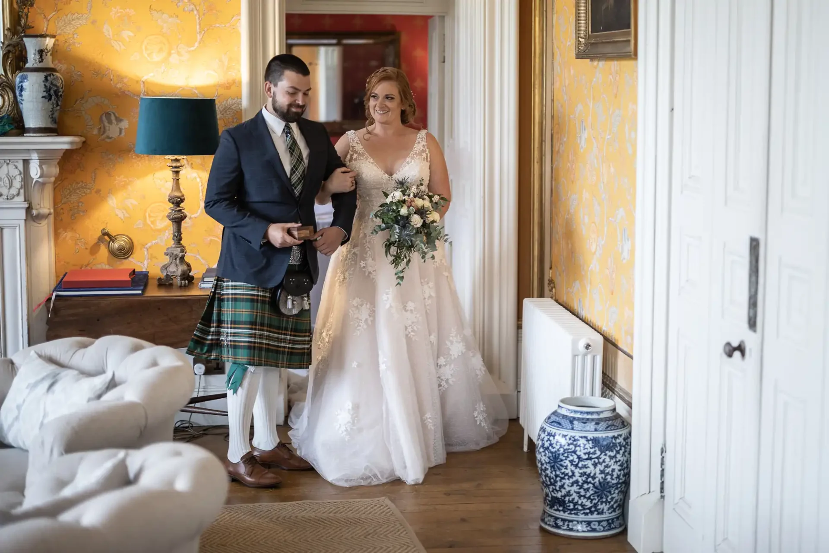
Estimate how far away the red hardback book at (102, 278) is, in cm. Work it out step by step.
Opposite edges: (63, 278), (132, 277)
Actual size ≈ 32.7 cm
Size in the image = √((132 - 63)² + (278 - 277)²) = 69 px
Focal length ≈ 940 px
Distance = focal length × actual size / size in the image = 940 × 32.7 / 69 = 445.5 cm
